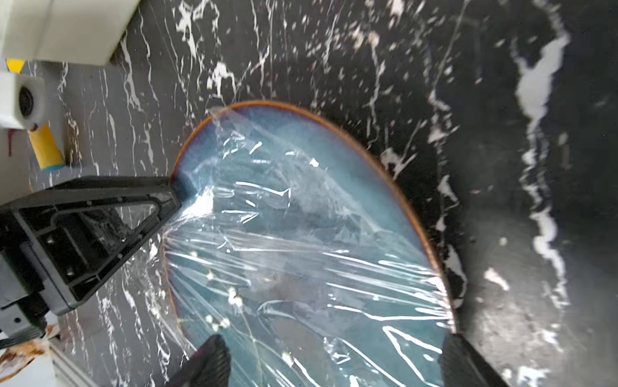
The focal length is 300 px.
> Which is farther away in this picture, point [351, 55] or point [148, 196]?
point [148, 196]
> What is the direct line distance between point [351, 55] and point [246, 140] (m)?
around 0.076 m
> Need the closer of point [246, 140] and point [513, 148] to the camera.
point [513, 148]
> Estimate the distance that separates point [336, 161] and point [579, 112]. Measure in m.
around 0.097 m
